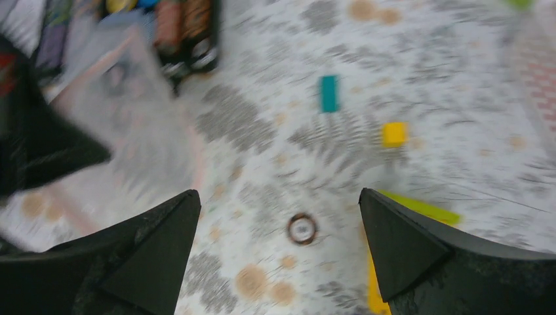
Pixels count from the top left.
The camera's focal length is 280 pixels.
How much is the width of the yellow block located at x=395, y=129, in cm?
~2.8 centimetres

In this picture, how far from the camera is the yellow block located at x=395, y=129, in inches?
~13.6 inches

